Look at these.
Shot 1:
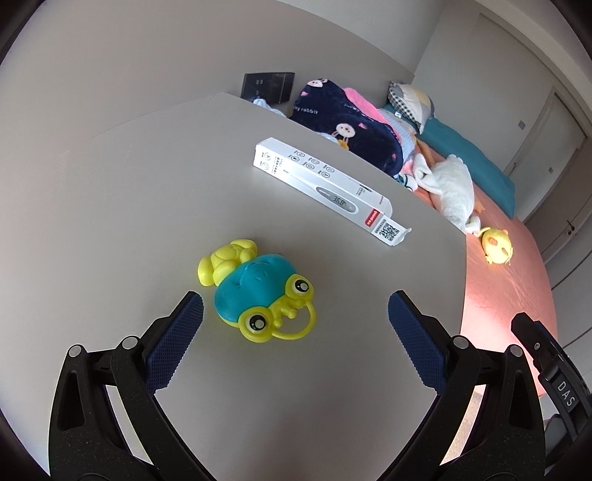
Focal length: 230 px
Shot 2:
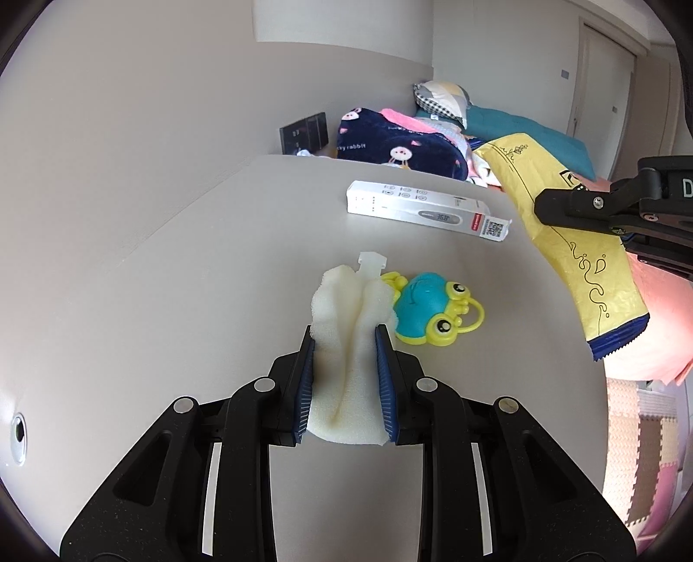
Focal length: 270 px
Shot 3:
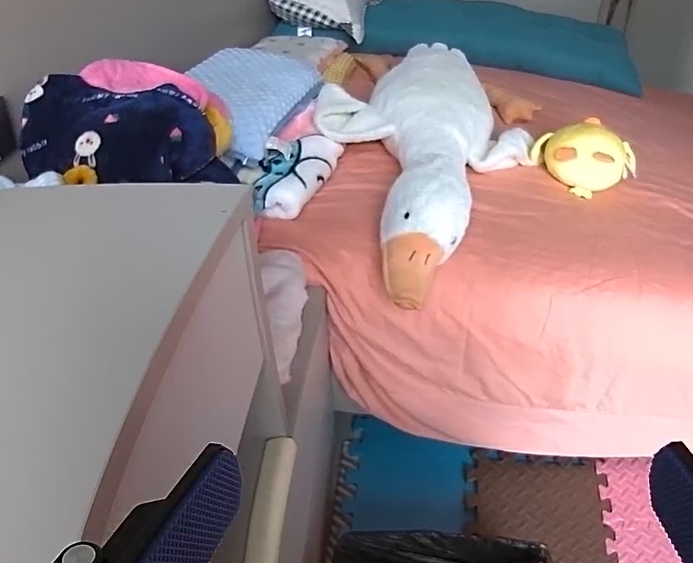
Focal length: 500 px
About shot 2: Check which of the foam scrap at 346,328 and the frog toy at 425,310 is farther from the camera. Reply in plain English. Checking the foam scrap at 346,328 against the frog toy at 425,310, the farther from the camera turns out to be the frog toy.
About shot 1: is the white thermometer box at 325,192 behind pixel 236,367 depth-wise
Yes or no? Yes.
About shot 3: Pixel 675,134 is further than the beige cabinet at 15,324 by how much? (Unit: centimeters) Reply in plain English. Taking the beige cabinet at 15,324 as the reference, pixel 675,134 is farther away by 103 cm.
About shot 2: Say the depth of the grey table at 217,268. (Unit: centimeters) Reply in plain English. Along the camera's viewing axis, the grey table at 217,268 is 22 cm out.
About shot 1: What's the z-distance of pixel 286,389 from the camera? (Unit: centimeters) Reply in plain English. Pixel 286,389 is at a depth of 11 cm.
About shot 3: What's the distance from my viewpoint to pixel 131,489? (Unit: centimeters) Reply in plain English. The z-distance from the camera to pixel 131,489 is 21 cm.
